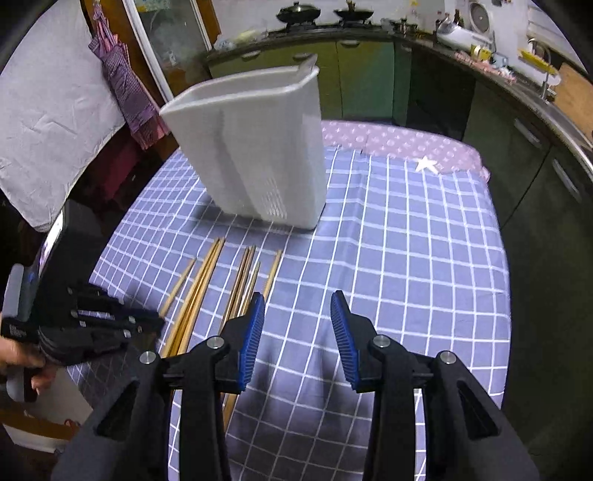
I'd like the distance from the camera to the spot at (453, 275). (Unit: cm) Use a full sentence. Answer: The spot at (453, 275) has a depth from the camera of 19.3 centimetres.
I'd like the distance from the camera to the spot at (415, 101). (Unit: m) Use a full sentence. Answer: In camera coordinates, the spot at (415, 101) has a depth of 1.008 metres.
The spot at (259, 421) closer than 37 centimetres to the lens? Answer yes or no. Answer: Yes
